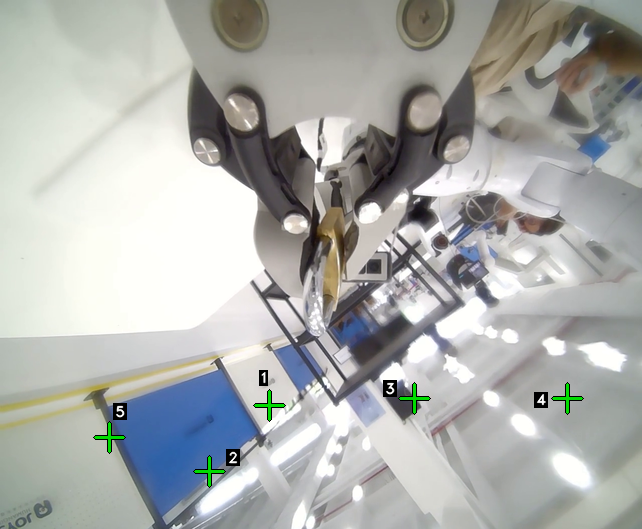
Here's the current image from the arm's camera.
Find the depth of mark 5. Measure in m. 1.62 meters
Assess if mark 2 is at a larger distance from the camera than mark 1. no
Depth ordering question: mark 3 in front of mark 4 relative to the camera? yes
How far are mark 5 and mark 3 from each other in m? 2.73 meters
